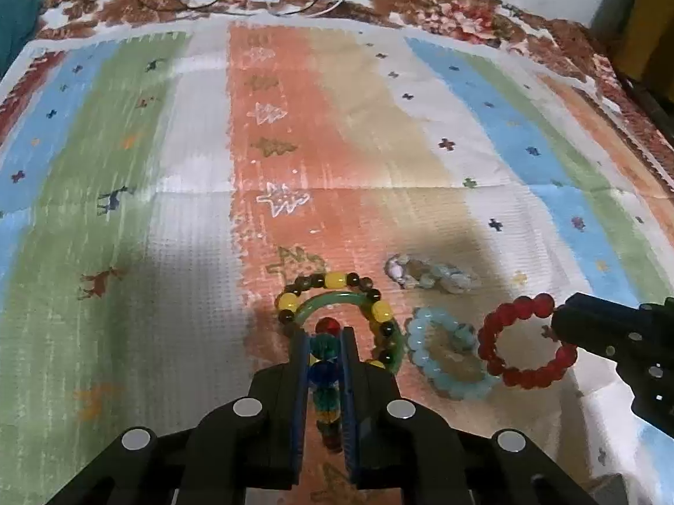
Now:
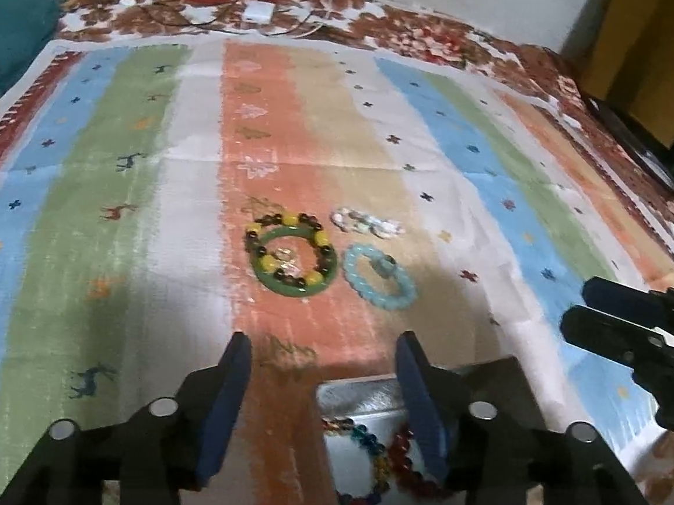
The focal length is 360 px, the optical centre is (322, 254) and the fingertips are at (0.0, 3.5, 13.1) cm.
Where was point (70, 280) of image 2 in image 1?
[52, 389]
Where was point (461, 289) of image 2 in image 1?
[545, 354]
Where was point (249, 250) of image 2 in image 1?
[284, 333]
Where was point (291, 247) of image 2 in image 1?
[339, 322]
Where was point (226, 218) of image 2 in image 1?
[247, 284]
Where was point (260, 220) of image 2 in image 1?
[294, 284]
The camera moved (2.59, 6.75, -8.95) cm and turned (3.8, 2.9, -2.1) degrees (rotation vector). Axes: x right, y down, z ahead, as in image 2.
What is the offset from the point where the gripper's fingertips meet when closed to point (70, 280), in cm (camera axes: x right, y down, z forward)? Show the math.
Same point in image 1: (52, 389)
Lens distortion: too large to triangulate
Estimated depth ≈ 24.2 cm
Right of the camera ≈ -20.7 cm
Down from the camera ≈ 2.2 cm
Offset = (right, down, depth) - fingertips = (-20.7, 2.2, 24.2) - (0.0, 3.5, 13.1) = (-20.7, -1.3, 11.1) cm
Is that point where the fingertips would close? no
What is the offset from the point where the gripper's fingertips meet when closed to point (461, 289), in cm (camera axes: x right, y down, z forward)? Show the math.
Same point in image 1: (545, 354)
Lens distortion: too large to triangulate
Estimated depth ≈ 32.9 cm
Right of the camera ≈ 13.5 cm
Down from the camera ≈ 3.4 cm
Offset = (right, down, depth) - fingertips = (13.5, 3.4, 32.9) - (0.0, 3.5, 13.1) = (13.5, -0.1, 19.8) cm
Is that point where the fingertips would close? no
